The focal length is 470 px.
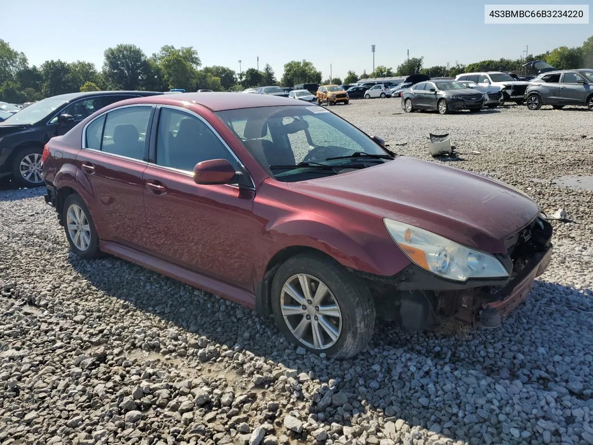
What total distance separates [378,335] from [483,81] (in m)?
23.8

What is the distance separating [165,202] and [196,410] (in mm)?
1813

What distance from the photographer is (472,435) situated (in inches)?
99.1

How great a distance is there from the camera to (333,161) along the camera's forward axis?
3846 mm

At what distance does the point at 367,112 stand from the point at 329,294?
25.4 meters

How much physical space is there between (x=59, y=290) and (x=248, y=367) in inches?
97.6

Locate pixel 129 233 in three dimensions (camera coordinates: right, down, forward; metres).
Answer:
(-1.60, 0.11, 4.49)

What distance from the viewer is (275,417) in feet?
9.07

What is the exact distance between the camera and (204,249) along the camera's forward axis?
3.79 m

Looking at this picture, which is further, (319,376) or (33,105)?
(33,105)

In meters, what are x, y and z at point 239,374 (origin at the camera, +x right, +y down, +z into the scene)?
(-0.39, 1.04, 3.19)

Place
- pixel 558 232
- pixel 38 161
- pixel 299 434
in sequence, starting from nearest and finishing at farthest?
pixel 299 434 < pixel 558 232 < pixel 38 161

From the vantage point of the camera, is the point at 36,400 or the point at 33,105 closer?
the point at 36,400

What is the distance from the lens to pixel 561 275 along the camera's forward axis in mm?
4477

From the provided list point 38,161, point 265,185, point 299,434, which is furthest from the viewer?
point 38,161

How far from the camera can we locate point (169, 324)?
390 cm

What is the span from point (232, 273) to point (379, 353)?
1.25 metres

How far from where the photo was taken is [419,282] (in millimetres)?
2785

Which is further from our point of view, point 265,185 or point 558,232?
point 558,232

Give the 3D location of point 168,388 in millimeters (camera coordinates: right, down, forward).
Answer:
(-836, 1088, 3068)

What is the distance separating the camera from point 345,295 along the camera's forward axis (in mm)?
2973

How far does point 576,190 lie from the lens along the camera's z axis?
7449 millimetres

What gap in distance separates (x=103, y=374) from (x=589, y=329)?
356 cm
